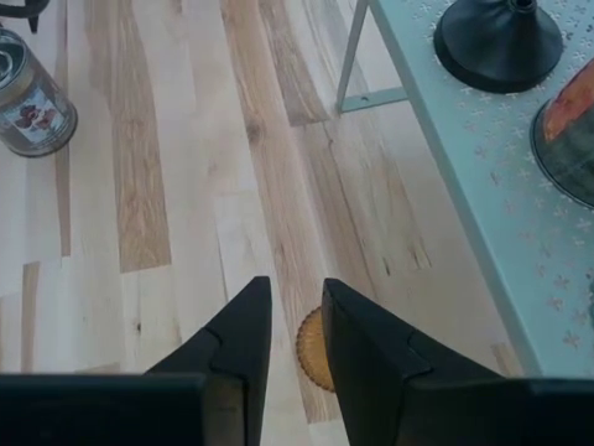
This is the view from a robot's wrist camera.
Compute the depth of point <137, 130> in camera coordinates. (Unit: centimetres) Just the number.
39.2
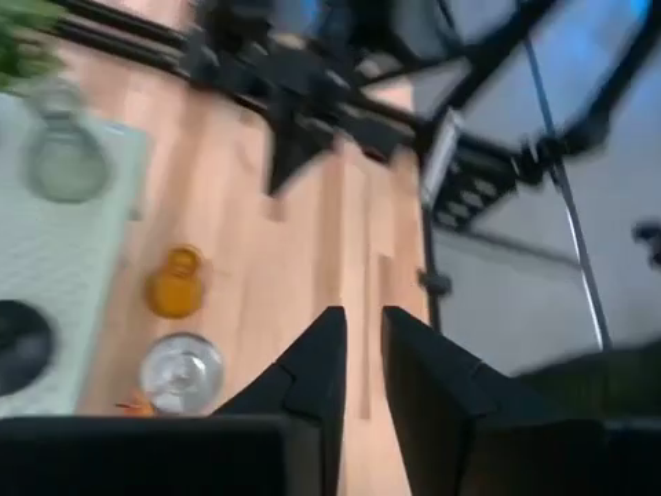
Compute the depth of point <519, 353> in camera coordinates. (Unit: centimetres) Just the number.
190.9
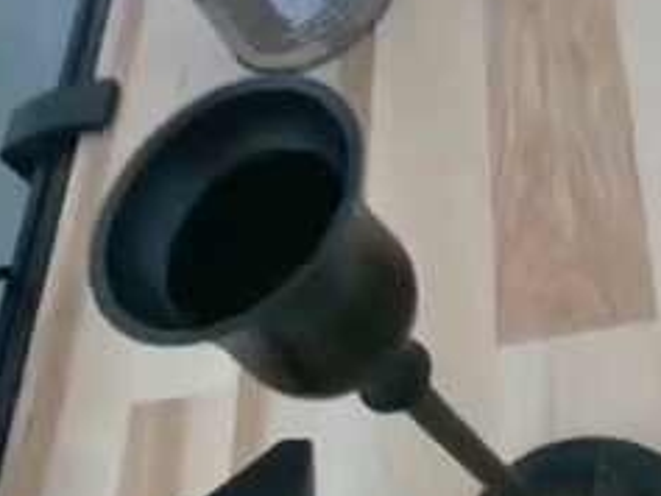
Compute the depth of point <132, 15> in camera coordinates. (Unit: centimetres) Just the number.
44.3
